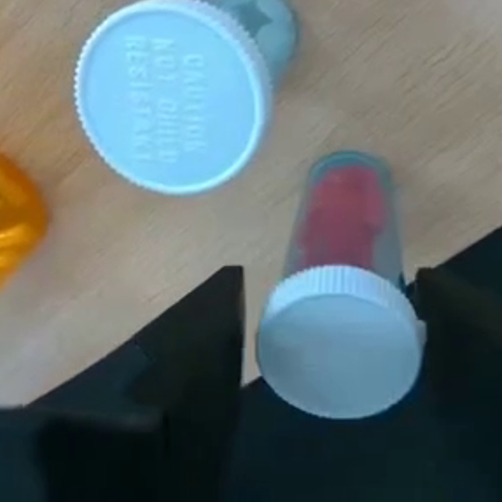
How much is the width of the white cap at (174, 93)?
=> 2.5 centimeters
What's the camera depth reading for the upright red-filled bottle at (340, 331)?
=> 8.7 centimeters
